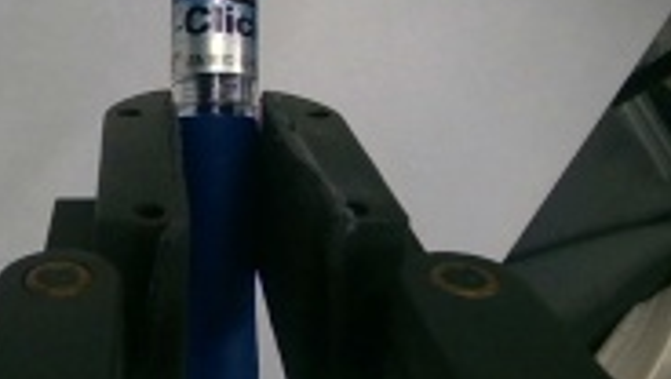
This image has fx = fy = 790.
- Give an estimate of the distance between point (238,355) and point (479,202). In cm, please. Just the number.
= 13.8
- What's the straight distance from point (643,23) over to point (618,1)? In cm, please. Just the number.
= 1.4
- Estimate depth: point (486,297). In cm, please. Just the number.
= 7.7
